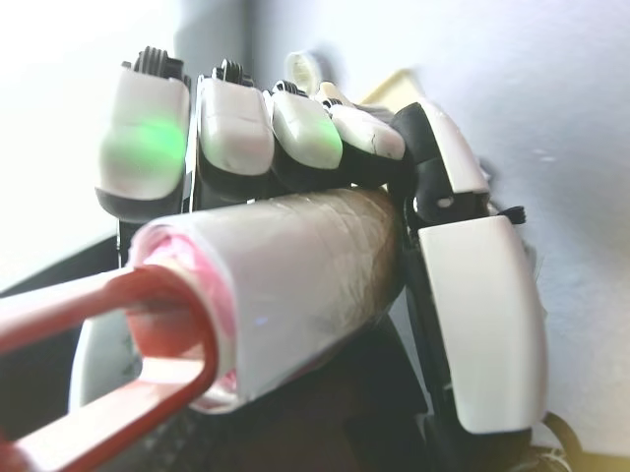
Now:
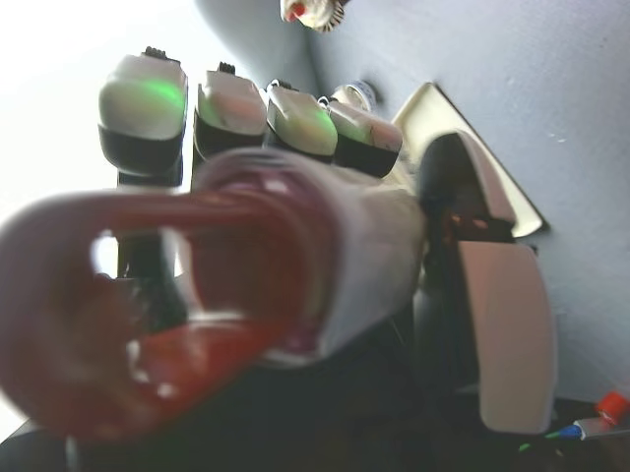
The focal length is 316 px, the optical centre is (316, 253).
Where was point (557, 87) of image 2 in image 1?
[565, 96]
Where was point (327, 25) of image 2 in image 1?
out of view
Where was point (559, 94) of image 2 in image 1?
[564, 106]
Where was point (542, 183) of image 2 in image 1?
[507, 208]
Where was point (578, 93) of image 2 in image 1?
[587, 108]
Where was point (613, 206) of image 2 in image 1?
[579, 240]
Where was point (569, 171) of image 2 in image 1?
[544, 197]
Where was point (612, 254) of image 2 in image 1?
[558, 291]
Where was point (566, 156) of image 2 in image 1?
[546, 180]
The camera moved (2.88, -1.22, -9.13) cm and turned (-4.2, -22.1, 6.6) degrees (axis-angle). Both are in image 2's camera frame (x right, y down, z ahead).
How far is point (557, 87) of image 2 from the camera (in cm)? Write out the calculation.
In image 1: (565, 96)
Lens distortion: too large to triangulate
Depth ≈ 19.0 cm
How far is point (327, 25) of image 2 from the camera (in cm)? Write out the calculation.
In image 1: out of view, so can't triangulate
Depth ≈ 23.5 cm
